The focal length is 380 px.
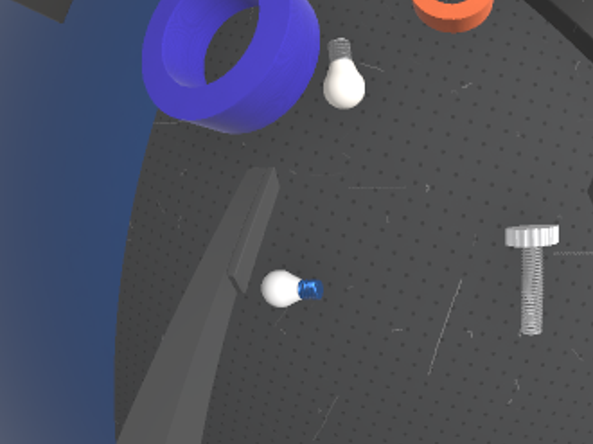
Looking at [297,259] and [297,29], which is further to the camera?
[297,259]

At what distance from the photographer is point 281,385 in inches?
10.06

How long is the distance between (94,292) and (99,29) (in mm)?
1021

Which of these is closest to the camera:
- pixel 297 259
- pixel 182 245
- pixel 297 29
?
pixel 297 29

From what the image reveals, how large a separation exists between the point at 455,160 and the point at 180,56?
0.642 feet

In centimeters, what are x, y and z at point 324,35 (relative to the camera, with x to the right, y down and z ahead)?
(1.4, -12.0, 22.8)

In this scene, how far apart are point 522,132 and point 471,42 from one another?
6.3 cm

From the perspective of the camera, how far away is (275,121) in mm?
245

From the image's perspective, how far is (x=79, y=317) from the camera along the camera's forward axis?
1.412 m

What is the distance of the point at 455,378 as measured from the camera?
207 millimetres

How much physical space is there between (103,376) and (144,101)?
107.7cm

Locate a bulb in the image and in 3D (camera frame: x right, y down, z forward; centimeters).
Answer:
(342,76), at (2.4, -8.0, 20.0)

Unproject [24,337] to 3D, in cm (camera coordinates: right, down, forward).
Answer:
(-149.9, 68.1, 169.8)

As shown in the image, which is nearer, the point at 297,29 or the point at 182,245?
the point at 297,29

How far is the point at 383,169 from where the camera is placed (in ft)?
0.712

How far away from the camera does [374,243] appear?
222mm

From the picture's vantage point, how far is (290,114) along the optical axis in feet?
0.788

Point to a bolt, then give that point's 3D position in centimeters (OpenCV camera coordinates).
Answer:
[532, 268], at (11.8, 2.9, 16.9)

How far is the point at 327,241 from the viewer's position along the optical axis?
234mm
